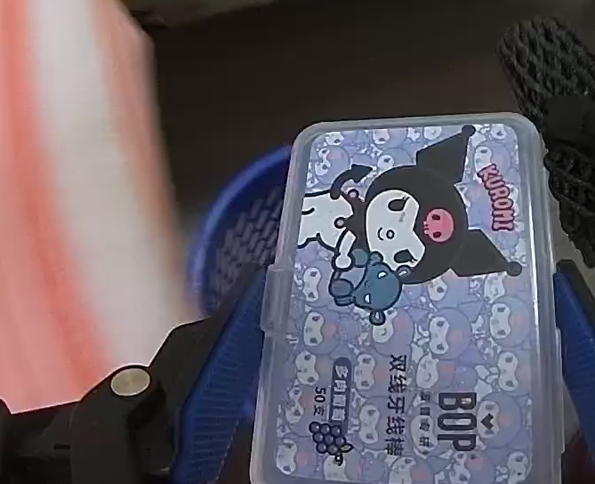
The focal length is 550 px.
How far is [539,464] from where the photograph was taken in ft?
0.303

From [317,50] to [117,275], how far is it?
68.5 centimetres

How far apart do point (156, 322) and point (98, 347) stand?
0.018 m

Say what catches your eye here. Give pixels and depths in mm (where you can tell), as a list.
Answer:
- clear plastic floss-pick box (402,311)
- blue basket (243,228)
- grey wood floor (322,63): 756 mm

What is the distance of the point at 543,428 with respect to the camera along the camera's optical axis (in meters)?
0.094

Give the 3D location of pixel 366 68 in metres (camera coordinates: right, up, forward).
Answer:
(0.098, 0.252, 0.762)

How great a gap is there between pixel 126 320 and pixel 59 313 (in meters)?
0.020

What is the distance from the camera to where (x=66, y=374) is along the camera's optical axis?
137mm

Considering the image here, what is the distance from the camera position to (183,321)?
150 mm

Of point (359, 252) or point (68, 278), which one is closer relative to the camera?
point (359, 252)

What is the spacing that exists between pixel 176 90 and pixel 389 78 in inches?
12.14

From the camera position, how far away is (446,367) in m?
0.106

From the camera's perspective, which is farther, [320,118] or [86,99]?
[320,118]

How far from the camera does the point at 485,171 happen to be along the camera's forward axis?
12.1 centimetres

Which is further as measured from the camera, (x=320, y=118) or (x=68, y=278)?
(x=320, y=118)

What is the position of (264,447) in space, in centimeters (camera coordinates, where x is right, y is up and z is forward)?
(-0.9, -4.6, 11.5)

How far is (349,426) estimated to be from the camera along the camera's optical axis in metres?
0.109

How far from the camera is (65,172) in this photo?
6.26 inches
